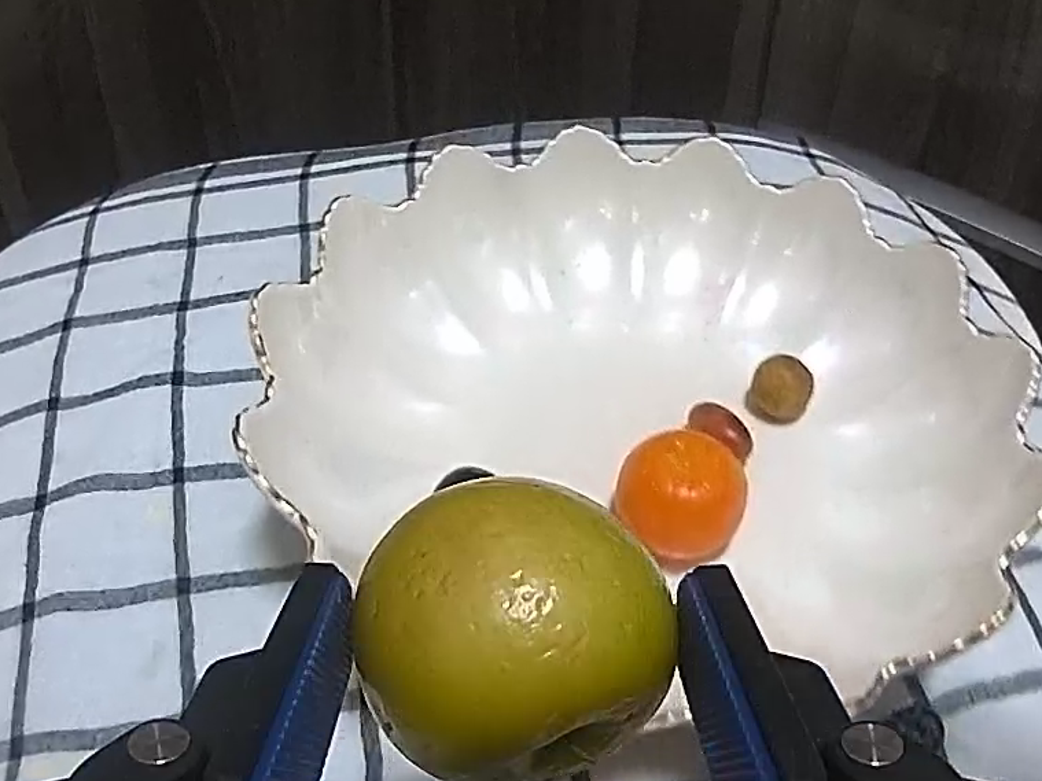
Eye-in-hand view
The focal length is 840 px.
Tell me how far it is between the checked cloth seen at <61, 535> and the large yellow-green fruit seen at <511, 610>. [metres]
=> about 0.250 m
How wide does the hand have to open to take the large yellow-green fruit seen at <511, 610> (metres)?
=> about 0.044 m
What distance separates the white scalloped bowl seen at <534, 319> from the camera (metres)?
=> about 0.374 m
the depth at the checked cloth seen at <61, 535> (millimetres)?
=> about 284 mm
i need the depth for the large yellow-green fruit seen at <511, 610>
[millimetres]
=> about 104 mm
